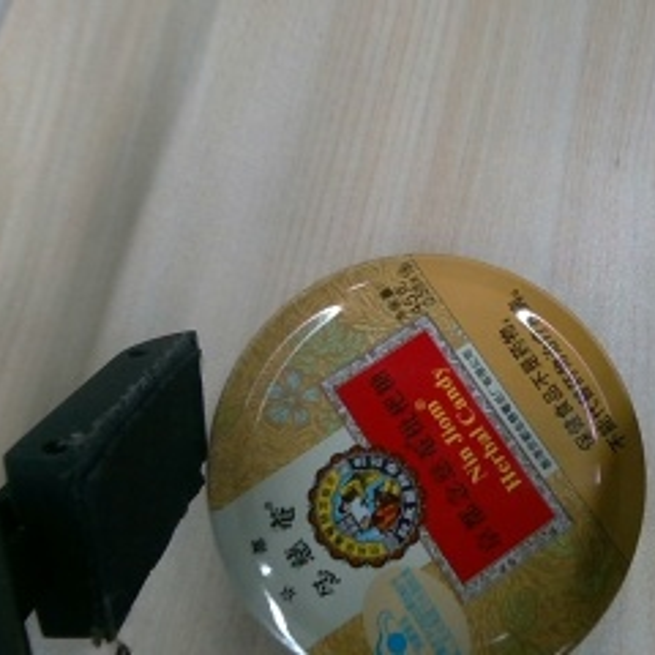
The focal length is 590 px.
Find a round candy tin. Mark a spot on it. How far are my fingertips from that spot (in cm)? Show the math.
Where the fingertips would meet: at (435, 367), depth ≈ 11.4 cm
Round candy tin: at (427, 476), depth ≈ 9.4 cm
Ahead = object depth − fingertip depth = 9.4 − 11.4 = -2.0 cm
Right of the fingertips ≈ -0.3 cm
Down from the fingertips ≈ 1.6 cm
Straight-line distance = √(ahead² + right² + down²) = √((-2.0)² + (-0.3)² + 1.6²) = 2.6 cm
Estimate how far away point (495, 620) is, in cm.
9.0
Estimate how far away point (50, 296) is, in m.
0.12
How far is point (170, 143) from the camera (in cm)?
13.0
